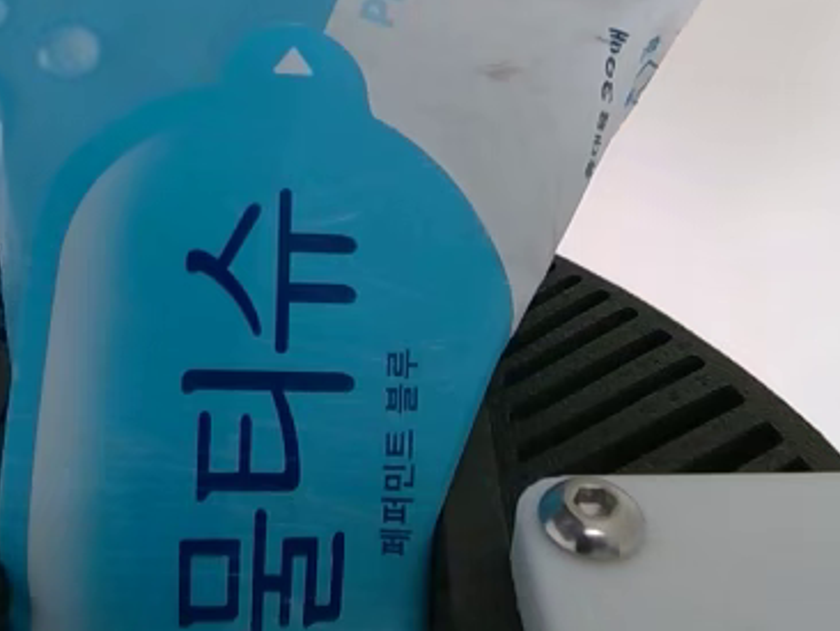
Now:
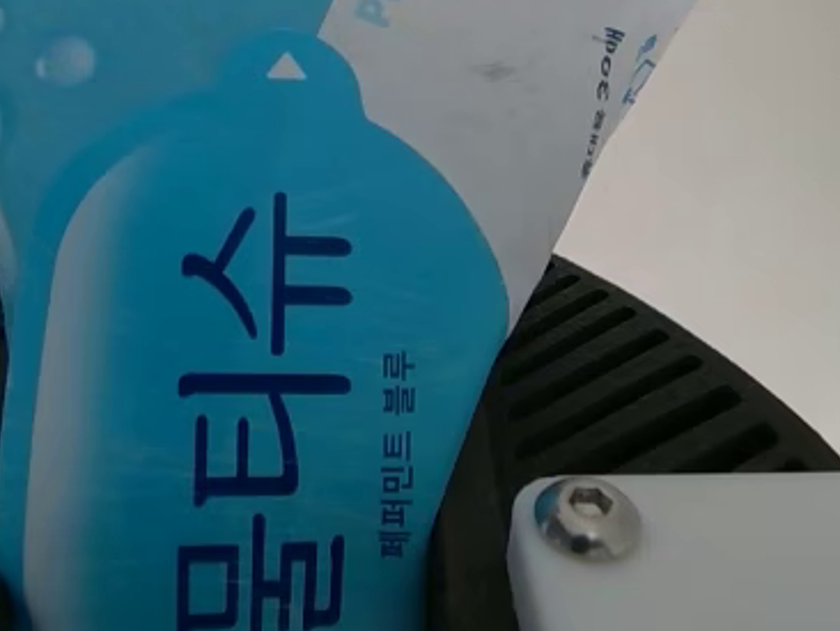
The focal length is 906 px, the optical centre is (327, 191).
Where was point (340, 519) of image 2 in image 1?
moved
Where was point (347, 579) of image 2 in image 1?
moved
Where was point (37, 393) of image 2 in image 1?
moved
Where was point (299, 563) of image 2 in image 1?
moved
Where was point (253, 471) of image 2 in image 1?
moved
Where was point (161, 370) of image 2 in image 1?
moved
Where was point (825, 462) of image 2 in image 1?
on the gripper
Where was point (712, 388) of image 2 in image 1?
on the gripper
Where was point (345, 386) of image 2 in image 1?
moved
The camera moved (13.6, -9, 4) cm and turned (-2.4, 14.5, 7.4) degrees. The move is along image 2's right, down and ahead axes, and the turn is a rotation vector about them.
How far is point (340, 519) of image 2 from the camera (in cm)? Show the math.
In image 1: it moved, so can't triangulate
Depth ≈ 7.3 cm
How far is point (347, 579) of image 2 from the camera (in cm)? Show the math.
In image 1: it moved, so can't triangulate
Depth ≈ 7.4 cm
